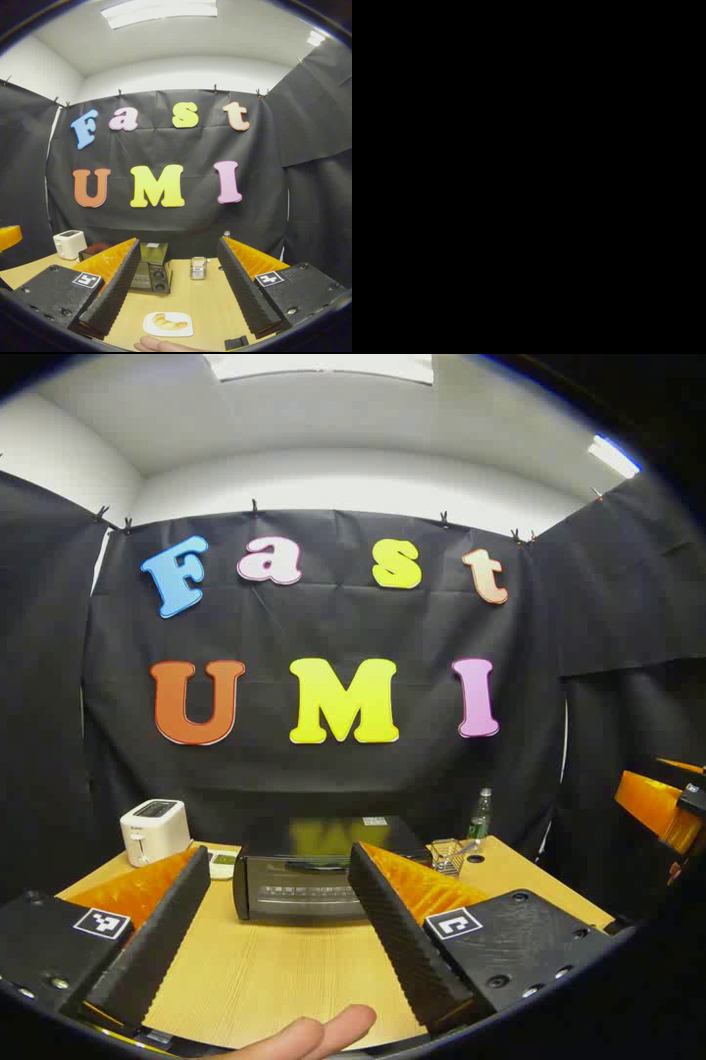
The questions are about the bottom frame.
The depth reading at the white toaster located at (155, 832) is 50.7 centimeters.
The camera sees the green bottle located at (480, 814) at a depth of 70.7 centimeters.
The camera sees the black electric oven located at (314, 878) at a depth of 42.3 centimeters.
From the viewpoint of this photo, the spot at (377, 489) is 107.1 centimeters away.
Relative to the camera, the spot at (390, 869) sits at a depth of 12.0 centimeters.
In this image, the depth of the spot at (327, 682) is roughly 91.1 centimeters.
